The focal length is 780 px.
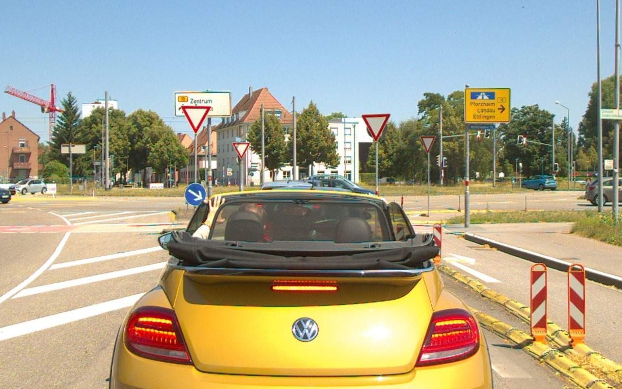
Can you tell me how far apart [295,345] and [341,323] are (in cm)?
21

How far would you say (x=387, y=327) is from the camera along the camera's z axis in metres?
3.31

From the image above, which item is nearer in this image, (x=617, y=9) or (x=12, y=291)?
(x=12, y=291)

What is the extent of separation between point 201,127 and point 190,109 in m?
0.56

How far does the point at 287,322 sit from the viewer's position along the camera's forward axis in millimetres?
3321

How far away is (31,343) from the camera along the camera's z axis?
291 inches

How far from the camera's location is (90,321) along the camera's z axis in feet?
27.9

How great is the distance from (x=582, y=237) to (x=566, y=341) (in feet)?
40.7

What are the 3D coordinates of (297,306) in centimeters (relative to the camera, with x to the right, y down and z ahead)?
(-6, 46, 341)

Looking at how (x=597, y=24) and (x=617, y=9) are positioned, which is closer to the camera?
(x=617, y=9)

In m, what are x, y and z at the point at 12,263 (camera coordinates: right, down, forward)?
(-5.86, 1.30, 15.36)

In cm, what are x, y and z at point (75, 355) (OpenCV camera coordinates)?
(-206, 134, 687)

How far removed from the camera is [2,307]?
9.78 m

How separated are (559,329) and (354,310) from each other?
4.83m

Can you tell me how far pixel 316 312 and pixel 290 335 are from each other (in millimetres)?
163

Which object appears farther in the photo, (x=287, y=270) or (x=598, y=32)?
(x=598, y=32)

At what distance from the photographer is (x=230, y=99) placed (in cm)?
2551

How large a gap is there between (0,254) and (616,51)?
16.2 m

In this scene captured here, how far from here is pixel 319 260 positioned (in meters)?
3.67

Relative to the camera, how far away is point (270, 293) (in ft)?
11.2

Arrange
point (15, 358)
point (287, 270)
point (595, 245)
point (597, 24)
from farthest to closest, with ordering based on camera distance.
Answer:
point (597, 24), point (595, 245), point (15, 358), point (287, 270)

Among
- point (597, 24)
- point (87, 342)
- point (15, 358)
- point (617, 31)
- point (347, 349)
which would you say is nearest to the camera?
point (347, 349)

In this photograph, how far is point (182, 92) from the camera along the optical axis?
25381 millimetres
